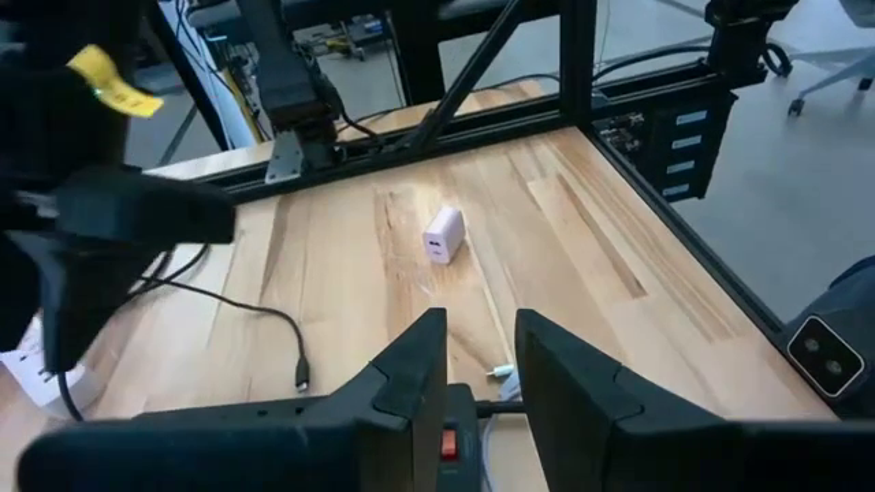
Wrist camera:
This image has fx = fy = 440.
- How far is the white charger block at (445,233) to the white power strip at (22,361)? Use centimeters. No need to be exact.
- Approx. 42 cm.
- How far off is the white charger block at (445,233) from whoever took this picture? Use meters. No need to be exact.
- Approx. 0.46 m.
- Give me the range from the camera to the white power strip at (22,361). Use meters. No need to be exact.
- Approx. 0.41 m.
